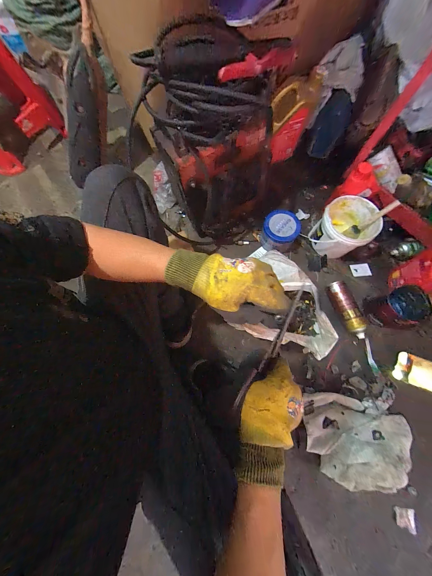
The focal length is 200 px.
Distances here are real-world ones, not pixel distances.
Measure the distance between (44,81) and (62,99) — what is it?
55 millimetres

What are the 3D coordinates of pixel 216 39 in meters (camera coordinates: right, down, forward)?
(0.000, -0.547, 0.450)

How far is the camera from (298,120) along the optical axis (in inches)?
26.99

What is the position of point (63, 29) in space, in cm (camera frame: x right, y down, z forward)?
(-58.8, -99.2, 78.5)

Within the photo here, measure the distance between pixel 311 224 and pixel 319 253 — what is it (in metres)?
0.120

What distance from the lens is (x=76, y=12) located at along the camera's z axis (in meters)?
0.767

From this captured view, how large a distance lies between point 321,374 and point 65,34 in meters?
1.562

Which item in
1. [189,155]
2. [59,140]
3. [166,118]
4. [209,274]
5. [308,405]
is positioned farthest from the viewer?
[59,140]

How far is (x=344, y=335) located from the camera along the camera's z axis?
66.5 cm

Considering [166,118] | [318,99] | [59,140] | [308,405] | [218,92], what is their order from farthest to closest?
[59,140]
[318,99]
[308,405]
[166,118]
[218,92]

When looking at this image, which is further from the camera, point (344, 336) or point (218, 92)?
point (344, 336)

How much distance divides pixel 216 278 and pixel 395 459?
0.627 meters

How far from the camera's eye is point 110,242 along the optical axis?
304mm

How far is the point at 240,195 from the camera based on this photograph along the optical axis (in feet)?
2.101

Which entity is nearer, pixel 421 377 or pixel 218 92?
pixel 218 92

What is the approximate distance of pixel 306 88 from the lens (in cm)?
62.6

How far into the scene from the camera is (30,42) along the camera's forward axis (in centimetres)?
60.2

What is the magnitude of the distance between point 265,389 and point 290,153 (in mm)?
947

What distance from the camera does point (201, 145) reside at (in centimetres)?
49.4

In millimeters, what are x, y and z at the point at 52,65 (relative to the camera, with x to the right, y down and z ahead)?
(-508, -691, 635)

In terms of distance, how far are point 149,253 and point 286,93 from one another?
2.268 feet

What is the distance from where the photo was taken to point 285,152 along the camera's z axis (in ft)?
2.813
